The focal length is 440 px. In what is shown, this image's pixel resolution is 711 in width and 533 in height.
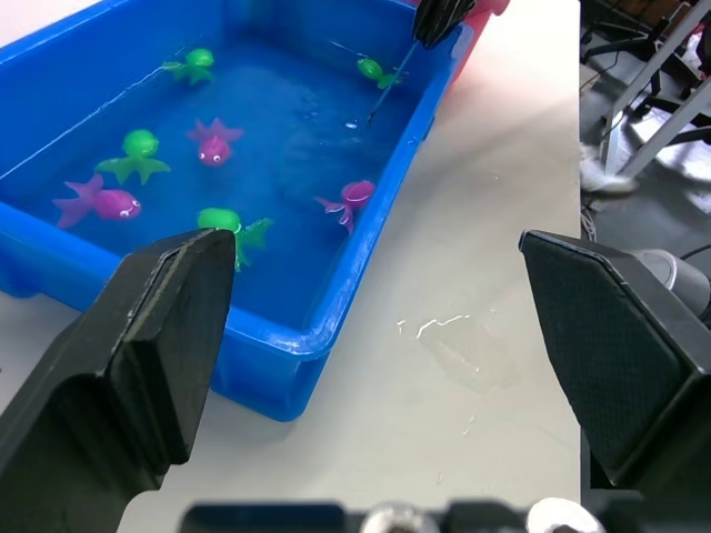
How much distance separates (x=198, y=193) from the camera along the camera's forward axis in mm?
237

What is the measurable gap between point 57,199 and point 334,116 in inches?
7.20

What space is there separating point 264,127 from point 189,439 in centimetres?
25.0

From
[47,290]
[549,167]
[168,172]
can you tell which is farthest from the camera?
[549,167]

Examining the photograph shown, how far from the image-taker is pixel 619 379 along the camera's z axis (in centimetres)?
6.6

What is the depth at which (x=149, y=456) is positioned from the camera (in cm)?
6.3

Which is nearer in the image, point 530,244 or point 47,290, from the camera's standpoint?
point 530,244

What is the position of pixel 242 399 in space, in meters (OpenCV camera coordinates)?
(-0.047, 0.055, 0.185)

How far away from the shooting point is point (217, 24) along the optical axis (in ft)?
1.046

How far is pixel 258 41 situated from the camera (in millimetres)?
344

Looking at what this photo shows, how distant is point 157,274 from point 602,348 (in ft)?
0.232

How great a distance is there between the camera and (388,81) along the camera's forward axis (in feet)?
1.162

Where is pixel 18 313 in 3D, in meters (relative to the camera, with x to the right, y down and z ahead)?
(-0.144, 0.019, 0.185)

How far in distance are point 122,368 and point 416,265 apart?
0.216 meters

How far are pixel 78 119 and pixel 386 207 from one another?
17.6 cm

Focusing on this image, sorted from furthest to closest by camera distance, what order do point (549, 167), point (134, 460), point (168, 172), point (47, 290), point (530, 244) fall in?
1. point (549, 167)
2. point (168, 172)
3. point (47, 290)
4. point (530, 244)
5. point (134, 460)

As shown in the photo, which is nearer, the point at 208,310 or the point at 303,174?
the point at 208,310

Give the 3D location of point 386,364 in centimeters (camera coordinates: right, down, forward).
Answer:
(1.6, 4.8, 22.0)

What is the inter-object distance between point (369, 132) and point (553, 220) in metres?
0.153

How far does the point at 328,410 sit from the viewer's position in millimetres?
198

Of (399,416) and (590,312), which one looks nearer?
(590,312)

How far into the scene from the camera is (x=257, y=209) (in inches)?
9.54

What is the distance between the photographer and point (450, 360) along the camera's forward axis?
230mm
